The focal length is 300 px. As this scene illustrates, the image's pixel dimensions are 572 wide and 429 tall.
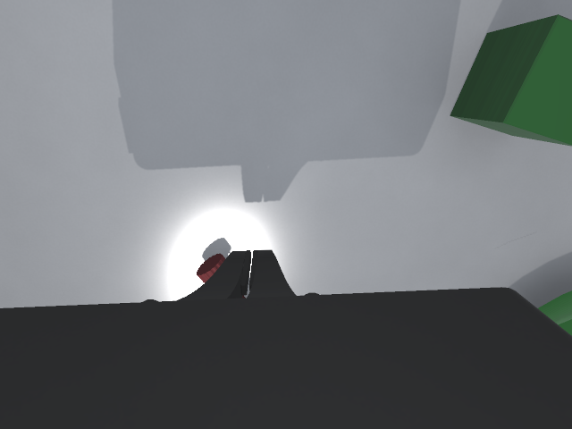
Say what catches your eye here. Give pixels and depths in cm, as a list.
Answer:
- cube (523,82): 9.5 cm

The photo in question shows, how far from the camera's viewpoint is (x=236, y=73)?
11.6 cm

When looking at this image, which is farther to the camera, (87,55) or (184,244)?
(184,244)

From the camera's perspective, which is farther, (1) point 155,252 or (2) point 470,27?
(1) point 155,252

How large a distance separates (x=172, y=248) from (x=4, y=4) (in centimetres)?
10.5

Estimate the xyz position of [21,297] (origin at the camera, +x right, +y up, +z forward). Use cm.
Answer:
(-12.8, -4.0, 14.6)

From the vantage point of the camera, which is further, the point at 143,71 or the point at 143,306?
the point at 143,71

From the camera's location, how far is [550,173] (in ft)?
0.465

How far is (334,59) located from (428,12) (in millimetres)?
38

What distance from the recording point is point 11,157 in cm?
12.2

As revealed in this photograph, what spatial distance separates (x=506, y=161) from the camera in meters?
0.138

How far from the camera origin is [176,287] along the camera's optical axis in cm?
15.0

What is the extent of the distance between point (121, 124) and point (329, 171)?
3.45 inches

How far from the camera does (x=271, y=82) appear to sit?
11.8cm

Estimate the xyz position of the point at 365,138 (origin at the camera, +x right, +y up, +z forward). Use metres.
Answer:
(0.034, 0.033, 0.129)

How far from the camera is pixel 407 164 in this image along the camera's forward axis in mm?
135

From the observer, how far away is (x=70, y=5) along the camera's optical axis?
10.5 cm

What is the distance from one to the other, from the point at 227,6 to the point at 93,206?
0.321 ft
